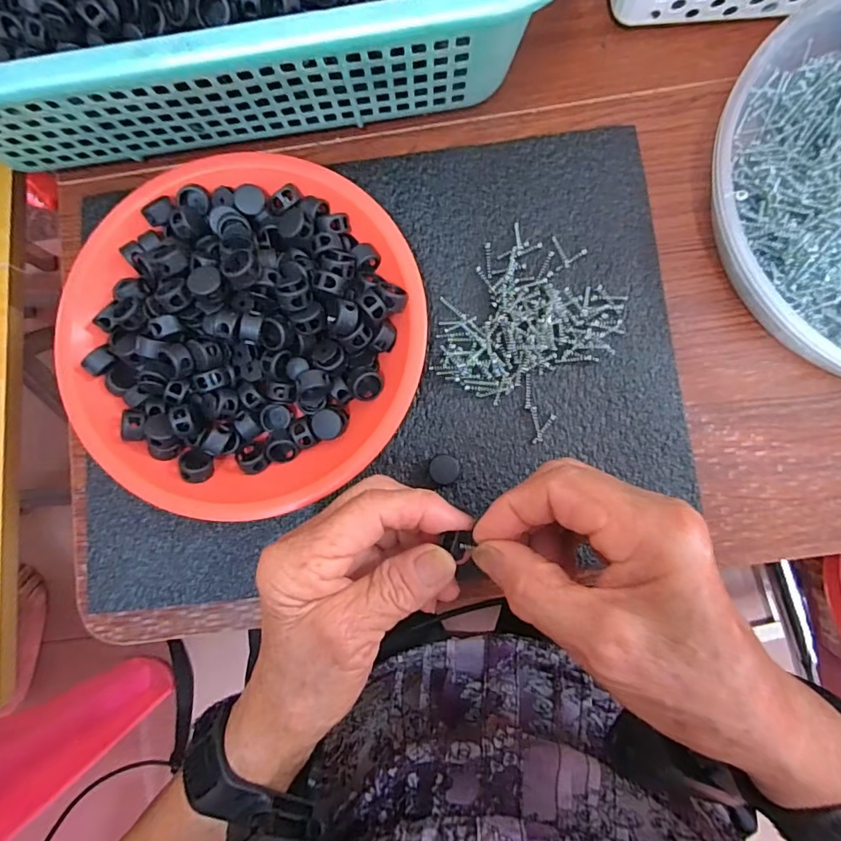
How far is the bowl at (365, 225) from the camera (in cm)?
26.6
